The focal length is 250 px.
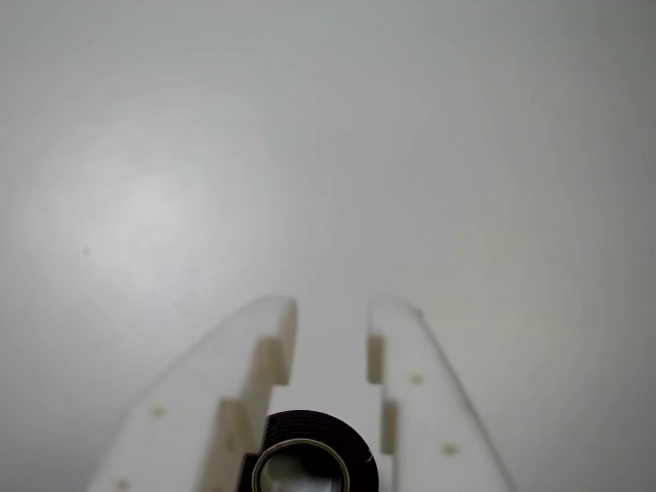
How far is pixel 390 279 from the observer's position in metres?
0.244

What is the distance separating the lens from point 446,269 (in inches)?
9.71

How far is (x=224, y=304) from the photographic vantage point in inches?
9.36

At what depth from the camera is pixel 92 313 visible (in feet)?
0.764
